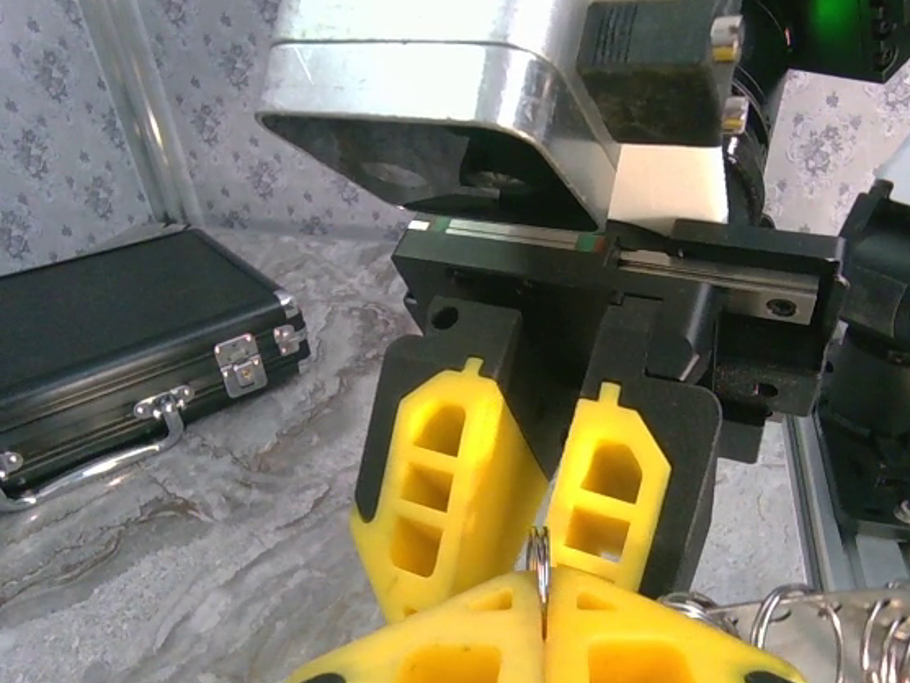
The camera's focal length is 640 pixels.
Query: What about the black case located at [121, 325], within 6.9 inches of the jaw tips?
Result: Nope.
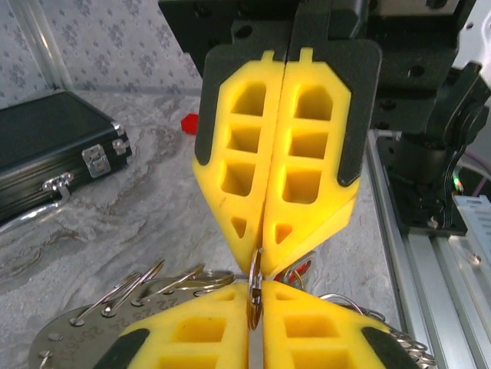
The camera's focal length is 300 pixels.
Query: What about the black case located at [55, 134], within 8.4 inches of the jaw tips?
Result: Nope.
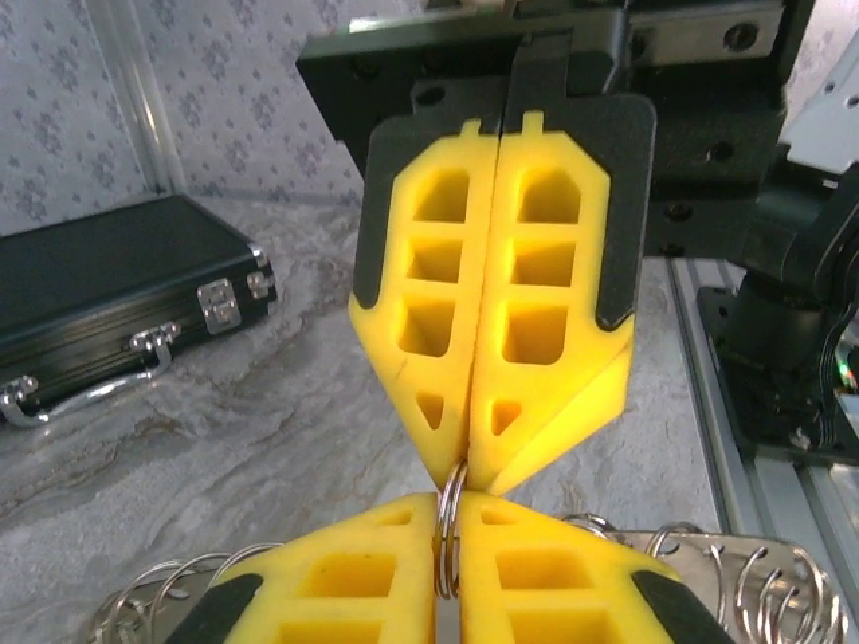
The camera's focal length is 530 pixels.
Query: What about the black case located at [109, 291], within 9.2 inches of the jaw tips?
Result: Nope.
